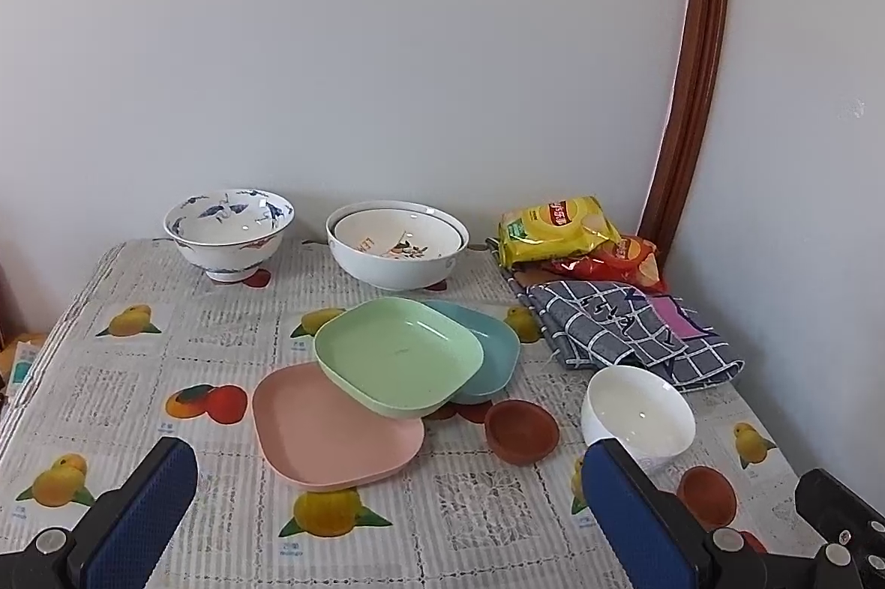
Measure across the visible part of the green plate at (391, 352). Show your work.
Real size ≈ 13.6 cm
Opposite edges: (342, 314), (452, 394)
Size in pixels = √((452 - 342)² + (394 - 314)²) = 136 px
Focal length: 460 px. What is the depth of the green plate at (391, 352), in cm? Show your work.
Depth = focal length · real size / size in pixels = 460 · 13.6 / 136 = 46.0 cm
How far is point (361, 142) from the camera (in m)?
0.667
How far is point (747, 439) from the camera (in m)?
0.423
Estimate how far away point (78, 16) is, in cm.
46.3
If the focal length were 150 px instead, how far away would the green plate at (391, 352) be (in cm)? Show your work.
Depth = focal length · real size / size in pixels = 150 · 13.6 / 136 = 15.0 cm
